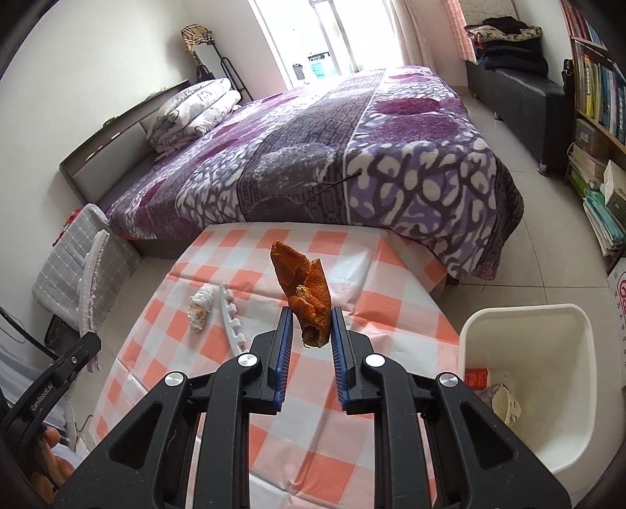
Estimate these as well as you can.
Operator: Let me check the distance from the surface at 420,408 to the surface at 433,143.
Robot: 418 mm
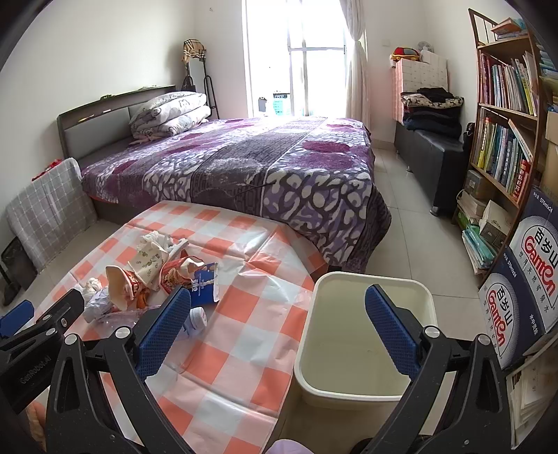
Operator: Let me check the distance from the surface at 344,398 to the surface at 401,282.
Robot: 235 mm
